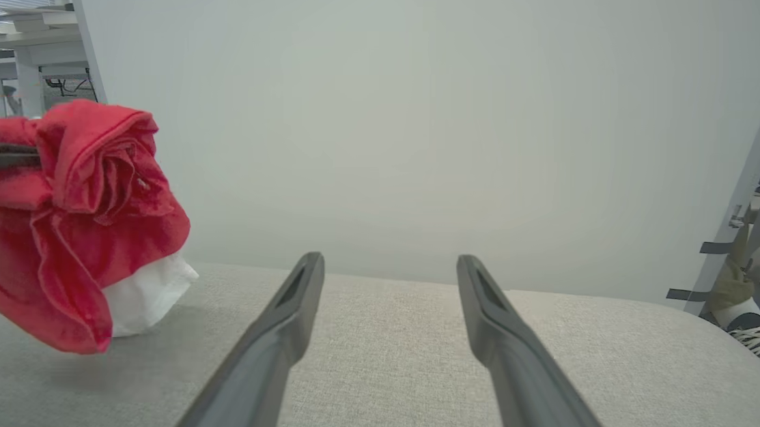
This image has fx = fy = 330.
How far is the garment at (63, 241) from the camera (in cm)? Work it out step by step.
Real size ≈ 17.2 cm
Opposite edges: (44, 114), (80, 354)
Apparent size = sqrt((80 - 44)^2 + (354 - 114)^2) = 243 px
Distance = focal length * real size / apparent size = 330 * 17.2 / 243 = 23.4 cm
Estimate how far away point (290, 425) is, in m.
0.250
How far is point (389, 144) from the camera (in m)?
0.599
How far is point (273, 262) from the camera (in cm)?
77.0
